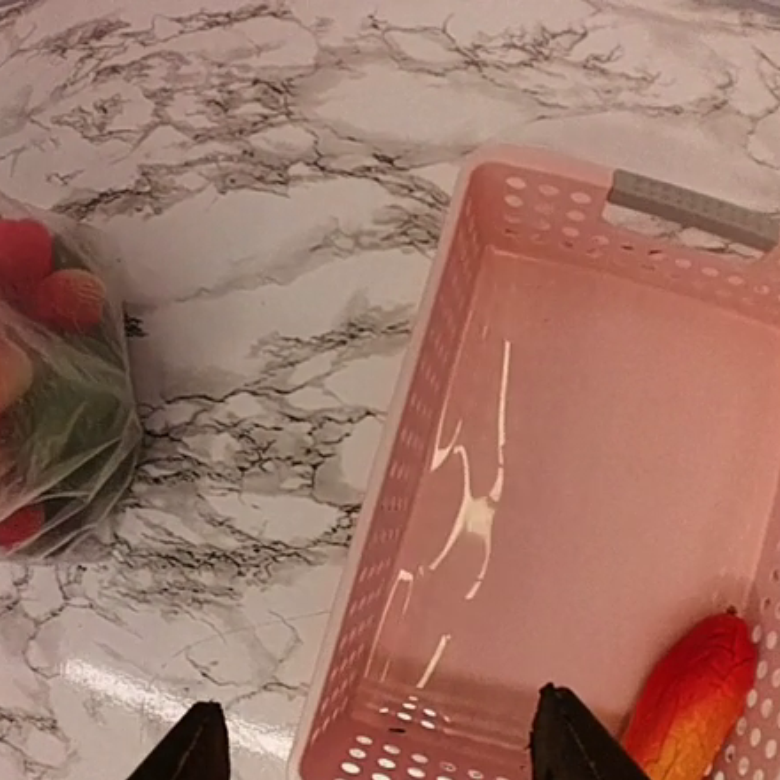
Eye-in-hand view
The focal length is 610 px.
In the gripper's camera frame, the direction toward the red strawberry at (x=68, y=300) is up.
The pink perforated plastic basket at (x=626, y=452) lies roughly 10 inches from the fingertips.
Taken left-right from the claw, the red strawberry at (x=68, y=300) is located 6 inches left.
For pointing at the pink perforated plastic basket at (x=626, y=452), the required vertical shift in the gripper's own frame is down.
